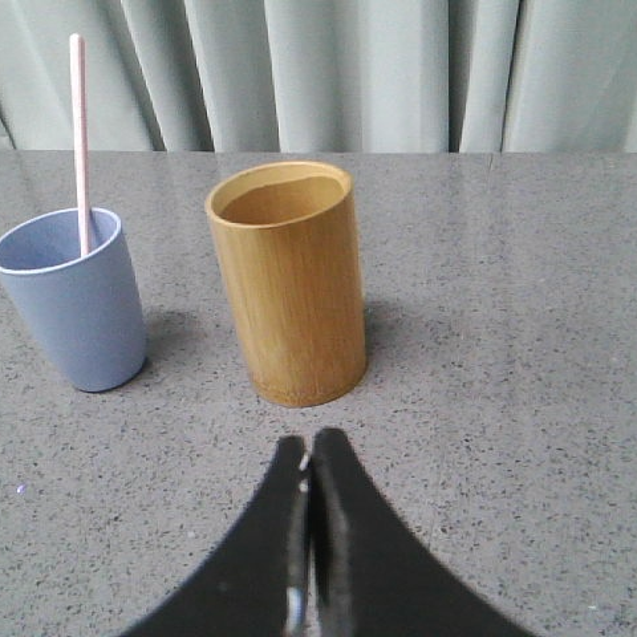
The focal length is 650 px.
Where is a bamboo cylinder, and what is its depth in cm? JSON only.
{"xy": [287, 282], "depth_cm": 34.4}
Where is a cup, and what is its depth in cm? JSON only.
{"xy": [74, 299], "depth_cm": 38.0}
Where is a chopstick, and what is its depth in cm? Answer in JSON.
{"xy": [80, 140], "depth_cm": 40.7}
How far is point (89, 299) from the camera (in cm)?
38.6
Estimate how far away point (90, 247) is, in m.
0.423
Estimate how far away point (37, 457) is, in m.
0.396
